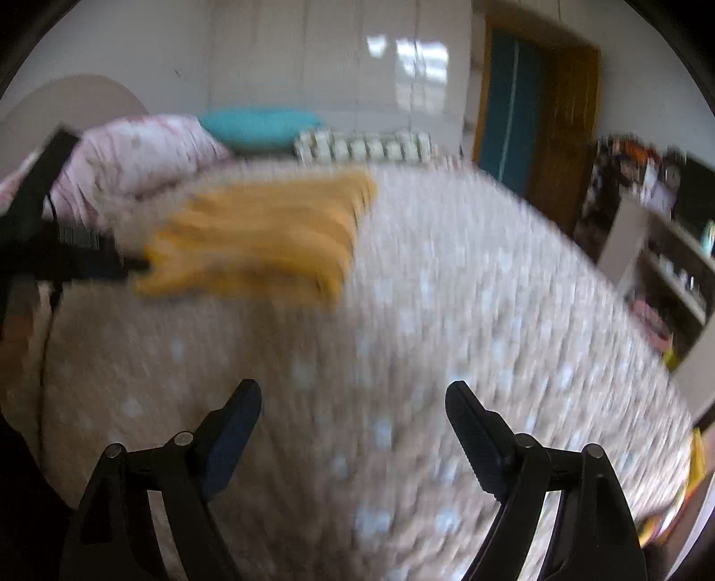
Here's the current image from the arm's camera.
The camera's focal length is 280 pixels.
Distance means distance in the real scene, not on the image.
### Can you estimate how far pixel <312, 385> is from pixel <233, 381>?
About 50 mm

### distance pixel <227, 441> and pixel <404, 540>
About 97 mm

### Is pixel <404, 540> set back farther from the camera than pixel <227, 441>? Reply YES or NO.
YES

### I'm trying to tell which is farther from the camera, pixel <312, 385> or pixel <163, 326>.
Pixel <163, 326>

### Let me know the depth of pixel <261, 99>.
About 1676 mm

